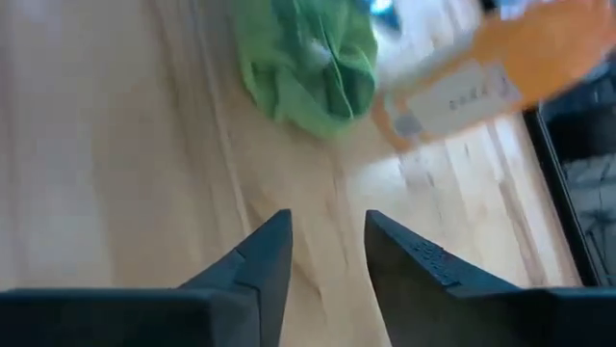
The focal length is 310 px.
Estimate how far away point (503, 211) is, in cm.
43.8
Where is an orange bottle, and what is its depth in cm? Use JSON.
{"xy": [526, 53], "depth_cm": 22.2}
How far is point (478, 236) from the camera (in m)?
0.392
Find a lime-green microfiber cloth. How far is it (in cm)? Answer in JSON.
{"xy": [306, 42], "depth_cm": 25.0}
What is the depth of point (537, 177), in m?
0.514
